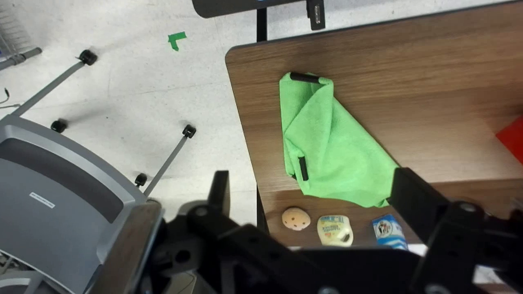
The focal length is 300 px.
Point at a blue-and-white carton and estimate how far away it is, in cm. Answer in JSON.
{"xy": [390, 232], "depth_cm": 56.2}
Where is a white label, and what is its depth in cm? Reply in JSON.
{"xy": [41, 200], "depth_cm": 90.1}
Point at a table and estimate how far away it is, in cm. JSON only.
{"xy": [408, 61], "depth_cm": 42.4}
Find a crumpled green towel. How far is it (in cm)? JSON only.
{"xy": [339, 163], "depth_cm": 52.7}
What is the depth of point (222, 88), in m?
1.325
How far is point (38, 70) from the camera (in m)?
1.419
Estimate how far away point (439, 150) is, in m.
0.495
